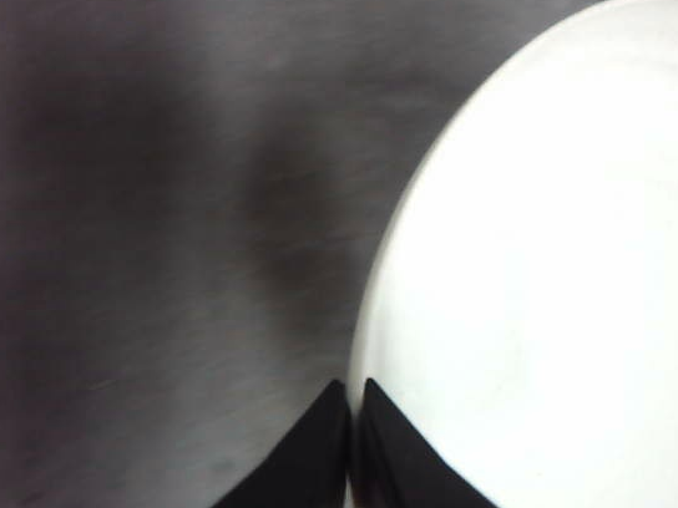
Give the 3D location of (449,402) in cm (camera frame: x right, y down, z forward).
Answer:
(2.7, 3.6, 13.7)

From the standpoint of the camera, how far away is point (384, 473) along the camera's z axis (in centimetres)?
8.5

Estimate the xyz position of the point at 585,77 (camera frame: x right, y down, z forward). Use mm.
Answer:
(60, -43, 138)

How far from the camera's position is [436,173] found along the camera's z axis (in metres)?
0.126

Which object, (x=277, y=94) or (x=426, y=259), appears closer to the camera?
(x=426, y=259)

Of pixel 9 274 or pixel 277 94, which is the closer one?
pixel 9 274

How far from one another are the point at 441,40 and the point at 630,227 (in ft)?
0.721

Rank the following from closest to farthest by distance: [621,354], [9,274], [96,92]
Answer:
1. [621,354]
2. [9,274]
3. [96,92]

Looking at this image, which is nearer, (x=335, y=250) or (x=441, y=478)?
(x=441, y=478)

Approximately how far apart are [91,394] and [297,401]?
0.286 feet

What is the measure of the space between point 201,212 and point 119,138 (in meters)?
0.049

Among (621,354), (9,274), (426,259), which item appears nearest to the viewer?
(426,259)

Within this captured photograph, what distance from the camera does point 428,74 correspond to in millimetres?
332

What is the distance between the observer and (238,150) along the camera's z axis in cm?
28.1

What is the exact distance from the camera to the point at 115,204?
0.255 m

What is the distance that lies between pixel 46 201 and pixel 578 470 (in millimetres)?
227

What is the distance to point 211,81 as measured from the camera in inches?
11.17

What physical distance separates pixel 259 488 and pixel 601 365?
11.5 cm

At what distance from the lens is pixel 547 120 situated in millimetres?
138

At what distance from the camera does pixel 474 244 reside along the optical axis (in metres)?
0.136

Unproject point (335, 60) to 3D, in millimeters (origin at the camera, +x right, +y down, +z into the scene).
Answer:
(-2, -106, 312)

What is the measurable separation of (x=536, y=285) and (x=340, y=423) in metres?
0.072

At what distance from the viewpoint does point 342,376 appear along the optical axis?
27.5 centimetres
